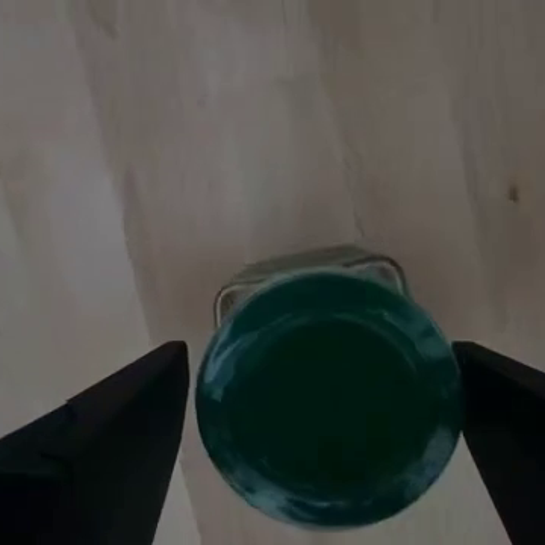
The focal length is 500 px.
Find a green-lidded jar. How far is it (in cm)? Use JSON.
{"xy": [327, 388], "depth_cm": 8.1}
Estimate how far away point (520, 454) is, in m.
0.080
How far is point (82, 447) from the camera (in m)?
0.060
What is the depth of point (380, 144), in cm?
18.2
